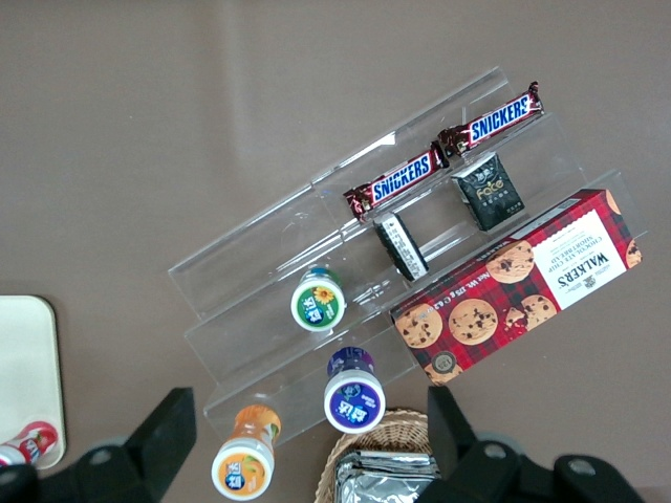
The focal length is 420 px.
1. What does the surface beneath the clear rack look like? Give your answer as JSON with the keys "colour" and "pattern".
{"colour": "greyish brown", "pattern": "plain"}
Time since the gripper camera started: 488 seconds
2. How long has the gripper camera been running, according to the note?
488 seconds
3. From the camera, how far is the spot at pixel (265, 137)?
Roughly 55.7cm from the viewpoint.
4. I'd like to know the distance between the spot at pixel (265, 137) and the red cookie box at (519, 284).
My estimate is 36.4cm.
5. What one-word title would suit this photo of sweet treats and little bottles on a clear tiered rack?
Snacks
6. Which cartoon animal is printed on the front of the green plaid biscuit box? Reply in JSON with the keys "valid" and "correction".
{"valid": false, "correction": "The plaid biscuit box is red and black, and it shows cookies rather than a cartoon animal."}
